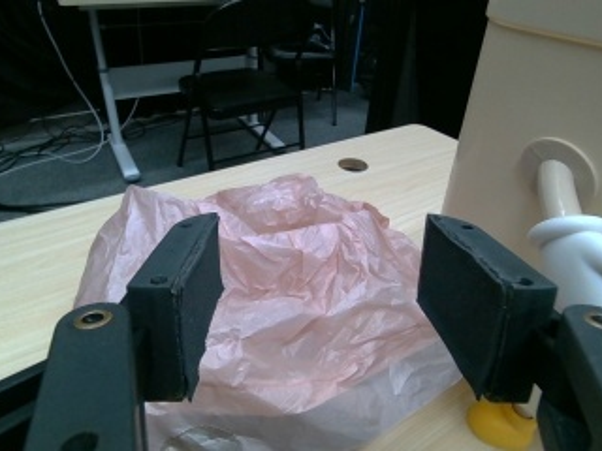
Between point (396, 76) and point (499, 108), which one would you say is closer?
point (499, 108)

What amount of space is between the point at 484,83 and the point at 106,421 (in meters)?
0.223

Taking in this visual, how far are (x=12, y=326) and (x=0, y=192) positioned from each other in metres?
1.657

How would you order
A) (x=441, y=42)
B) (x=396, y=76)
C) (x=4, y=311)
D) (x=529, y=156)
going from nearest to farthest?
(x=529, y=156), (x=4, y=311), (x=441, y=42), (x=396, y=76)

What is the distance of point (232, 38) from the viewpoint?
1.379 m

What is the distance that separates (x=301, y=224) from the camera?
11.01 inches

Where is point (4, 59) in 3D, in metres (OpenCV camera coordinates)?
(-1.360, -0.764, 1.814)

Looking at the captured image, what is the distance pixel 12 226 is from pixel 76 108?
1912 mm

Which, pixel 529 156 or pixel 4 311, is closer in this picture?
pixel 529 156

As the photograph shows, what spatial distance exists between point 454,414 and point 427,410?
2.1 cm

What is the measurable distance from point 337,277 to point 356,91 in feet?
9.365

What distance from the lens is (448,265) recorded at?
0.094m

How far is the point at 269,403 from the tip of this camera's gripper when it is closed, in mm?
82

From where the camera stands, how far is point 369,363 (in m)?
0.209

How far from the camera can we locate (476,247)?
8.9cm

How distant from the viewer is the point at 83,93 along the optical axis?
203.8cm

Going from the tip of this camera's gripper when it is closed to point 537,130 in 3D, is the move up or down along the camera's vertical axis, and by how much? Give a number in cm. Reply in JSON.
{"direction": "up", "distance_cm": 5.2}

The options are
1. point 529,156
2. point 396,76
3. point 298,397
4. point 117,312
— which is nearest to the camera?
point 117,312

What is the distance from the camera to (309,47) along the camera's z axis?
2.214m

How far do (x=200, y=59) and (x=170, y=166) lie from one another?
0.680 metres

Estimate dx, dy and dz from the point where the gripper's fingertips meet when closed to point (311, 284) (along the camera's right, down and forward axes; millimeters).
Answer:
(-1, 23, 95)

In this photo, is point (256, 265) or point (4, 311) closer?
point (256, 265)

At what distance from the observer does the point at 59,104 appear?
6.708 feet

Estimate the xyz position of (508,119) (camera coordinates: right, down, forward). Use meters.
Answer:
(0.102, -0.052, 0.203)

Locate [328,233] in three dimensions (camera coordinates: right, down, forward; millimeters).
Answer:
(15, 5, 224)

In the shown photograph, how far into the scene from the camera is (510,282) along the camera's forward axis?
0.075 m

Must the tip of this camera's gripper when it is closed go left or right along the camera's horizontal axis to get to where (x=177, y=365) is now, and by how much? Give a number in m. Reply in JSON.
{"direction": "left", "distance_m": 0.029}
